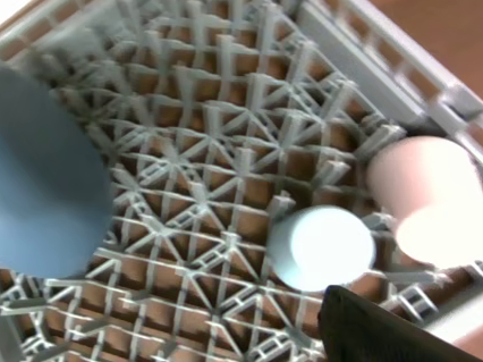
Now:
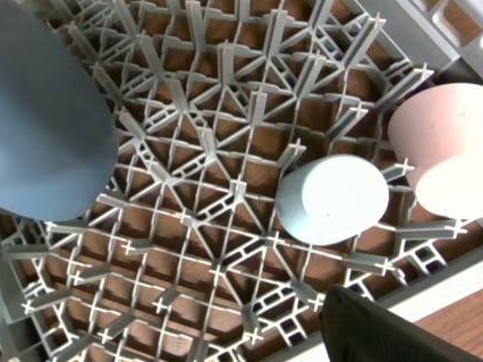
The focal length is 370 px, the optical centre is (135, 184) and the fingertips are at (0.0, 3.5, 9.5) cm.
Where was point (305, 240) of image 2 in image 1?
[297, 286]
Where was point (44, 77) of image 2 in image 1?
[45, 142]
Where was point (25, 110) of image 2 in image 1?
[27, 172]
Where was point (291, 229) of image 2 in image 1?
[284, 277]
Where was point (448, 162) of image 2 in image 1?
[422, 211]
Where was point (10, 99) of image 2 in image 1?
[13, 162]
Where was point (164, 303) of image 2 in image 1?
[163, 355]
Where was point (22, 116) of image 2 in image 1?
[23, 178]
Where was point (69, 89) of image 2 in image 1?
[66, 148]
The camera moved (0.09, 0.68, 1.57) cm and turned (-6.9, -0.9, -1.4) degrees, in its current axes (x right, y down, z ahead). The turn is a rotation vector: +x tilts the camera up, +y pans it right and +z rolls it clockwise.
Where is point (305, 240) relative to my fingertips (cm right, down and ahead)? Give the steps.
Match in image 1: (297, 286)
Lens distortion: small
Without the rotation = (297, 286) rotated by (6.9, 0.9, 1.4) degrees = (298, 244)
Parallax in x = 298 − 305 = -7 px, too small to triangulate
Estimated depth ≈ 31.5 cm
Right of the camera = (x − centre x) × depth ÷ focal length = (305 − 135) × 31.5 ÷ 370 = 14.5 cm
Down from the camera = (y − centre y) × depth ÷ focal length = (240 − 184) × 31.5 ÷ 370 = 4.8 cm
From the fingertips = (right, down, depth) − fingertips = (14.5, 4.8, 31.5) − (0.0, 3.5, 9.5) = (14.5, 1.3, 22.0) cm
Between the fingers? no
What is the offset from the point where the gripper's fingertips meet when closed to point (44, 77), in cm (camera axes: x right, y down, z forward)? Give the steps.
Match in image 1: (45, 142)
Lens distortion: small
Without the rotation = (45, 142) rotated by (6.9, 0.9, 1.4) degrees = (51, 94)
Parallax in y = 94 − 77 = 17 px
Pixels from centre = 94 − 184 = -90 px
Depth = (focal length × move down − pixels from centre × move ahead) ÷ parallax = (370 × 0.68 − (-90) × 1.57) ÷ 17 = (251.6 − (-141.3)) ÷ 17 = 392.9 ÷ 17 = 23.1 cm
Right of the camera = (x − centre x) × depth ÷ focal length = (44 − 135) × 23.1 ÷ 370 = -5.7 cm
Down from the camera = (y − centre y) × depth ÷ focal length = (77 − 184) × 23.1 ÷ 370 = -6.7 cm
From the fingertips = (right, down, depth) − fingertips = (-5.7, -6.7, 23.1) − (0.0, 3.5, 9.5) = (-5.7, -10.2, 13.6) cm
Between the fingers? no
